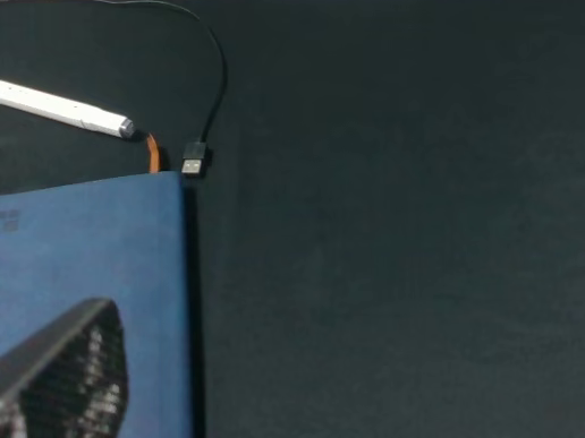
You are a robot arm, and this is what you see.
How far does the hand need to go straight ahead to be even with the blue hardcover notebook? 0.26m more.
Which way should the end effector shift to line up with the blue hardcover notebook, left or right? Left, no doubt.
